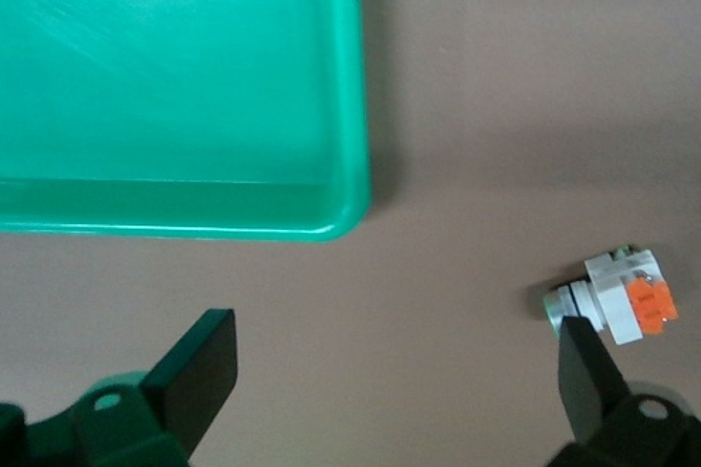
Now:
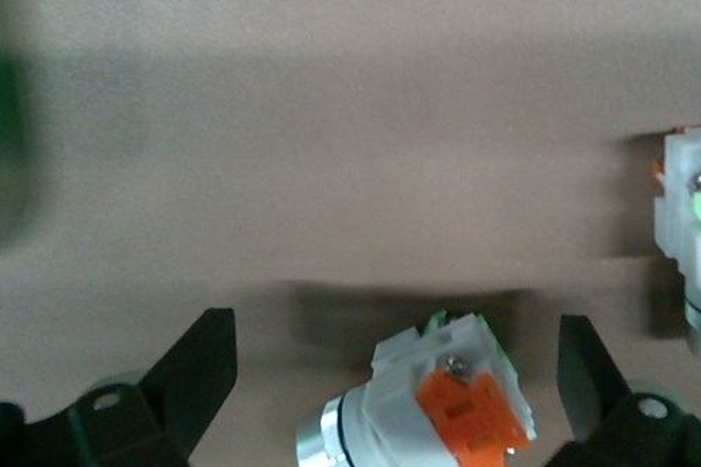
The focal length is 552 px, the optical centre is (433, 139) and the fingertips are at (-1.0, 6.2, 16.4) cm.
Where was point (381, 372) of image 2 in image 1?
[596, 276]
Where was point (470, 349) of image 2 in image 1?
[653, 270]
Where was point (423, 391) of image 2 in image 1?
[629, 288]
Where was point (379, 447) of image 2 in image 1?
[598, 312]
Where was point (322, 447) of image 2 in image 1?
[563, 309]
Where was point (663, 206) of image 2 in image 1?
out of view
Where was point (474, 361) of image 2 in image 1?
[655, 275]
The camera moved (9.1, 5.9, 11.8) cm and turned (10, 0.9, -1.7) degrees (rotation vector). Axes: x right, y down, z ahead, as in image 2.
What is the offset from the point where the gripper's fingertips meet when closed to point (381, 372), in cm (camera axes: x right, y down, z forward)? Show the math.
Match in image 1: (596, 276)
Lens distortion: small
Without the rotation = (596, 276) rotated by (-10, -0.9, 1.7) degrees = (591, 388)
Disparity in x = 591 − 381 = 210 px
Pixels from centre = 591 − 433 = 158 px
Depth = (focal length × move right − pixels from centre × move ahead) / disparity = (552 × 9.1 − 158 × 11.8) / 210 = (5023.2 − 1864.4) / 210 = 3158.8 / 210 = 15.0 cm
Right of the camera = (x − centre x) × depth / focal length = (381 − 433) × 15.0 / 552 = -1.4 cm
Down from the camera = (y − centre y) × depth / focal length = (372 − 139) × 15.0 / 552 = 6.3 cm
Offset = (right, down, depth) − fingertips = (-1.4, 6.3, 15.0) − (-1.0, 6.2, 16.4) = (-0.4, 0.1, -1.4) cm
Would the fingertips close on that exact spot? yes
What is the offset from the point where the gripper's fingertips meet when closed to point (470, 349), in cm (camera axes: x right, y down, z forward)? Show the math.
Match in image 1: (653, 270)
Lens distortion: small
Without the rotation = (653, 270) rotated by (-10, -0.9, 1.7) degrees = (650, 383)
Disparity in x = 650 − 470 = 180 px
Pixels from centre = 650 − 433 = 217 px
Depth = (focal length × move right − pixels from centre × move ahead) / disparity = (552 × 9.1 − 217 × 11.8) / 180 = (5023.2 − 2560.6) / 180 = 2462.6 / 180 = 13.7 cm
Right of the camera = (x − centre x) × depth / focal length = (470 − 433) × 13.7 / 552 = 0.9 cm
Down from the camera = (y − centre y) × depth / focal length = (349 − 139) × 13.7 / 552 = 5.2 cm
Offset = (right, down, depth) − fingertips = (0.9, 5.2, 13.7) − (-1.0, 6.2, 16.4) = (1.9, -1.0, -2.7) cm
Would the fingertips close on that exact spot? maybe
